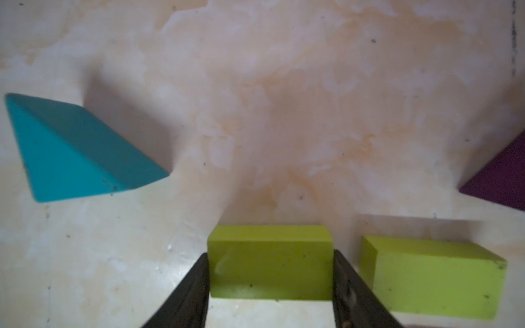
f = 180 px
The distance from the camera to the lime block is 9 cm.
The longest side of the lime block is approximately 6 cm.
